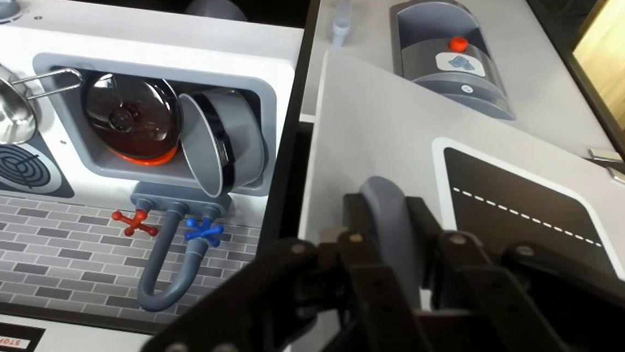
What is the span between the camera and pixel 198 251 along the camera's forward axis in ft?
1.43

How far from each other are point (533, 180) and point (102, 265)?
529mm

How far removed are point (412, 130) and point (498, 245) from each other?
0.08 m

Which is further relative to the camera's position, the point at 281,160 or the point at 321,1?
the point at 321,1

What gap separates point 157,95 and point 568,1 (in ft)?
4.04

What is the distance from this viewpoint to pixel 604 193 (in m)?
0.29

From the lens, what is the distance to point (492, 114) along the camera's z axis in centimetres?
36.2

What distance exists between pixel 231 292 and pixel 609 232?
271 millimetres

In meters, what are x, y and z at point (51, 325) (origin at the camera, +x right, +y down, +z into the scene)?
(-0.237, 0.136, 0.364)

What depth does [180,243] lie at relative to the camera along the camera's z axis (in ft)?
1.81

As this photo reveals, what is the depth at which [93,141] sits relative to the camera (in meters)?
0.51

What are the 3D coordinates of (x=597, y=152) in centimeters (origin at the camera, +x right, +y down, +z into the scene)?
(24.4, -2.1, 34.1)

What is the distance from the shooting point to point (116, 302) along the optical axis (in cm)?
51.2

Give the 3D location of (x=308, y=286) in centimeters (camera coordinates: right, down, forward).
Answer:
(-0.1, 3.3, 11.8)

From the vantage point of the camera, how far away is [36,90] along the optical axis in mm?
444

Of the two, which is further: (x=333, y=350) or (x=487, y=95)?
(x=487, y=95)

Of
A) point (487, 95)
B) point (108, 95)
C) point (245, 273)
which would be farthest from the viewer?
point (108, 95)

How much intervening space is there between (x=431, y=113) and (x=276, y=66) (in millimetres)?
181

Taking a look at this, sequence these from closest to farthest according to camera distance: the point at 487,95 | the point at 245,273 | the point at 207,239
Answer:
the point at 245,273, the point at 487,95, the point at 207,239

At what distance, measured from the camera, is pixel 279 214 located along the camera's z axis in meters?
0.28

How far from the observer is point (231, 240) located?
57.6 centimetres

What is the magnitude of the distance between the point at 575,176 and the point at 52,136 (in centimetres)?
56.0

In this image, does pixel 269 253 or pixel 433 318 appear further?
pixel 269 253
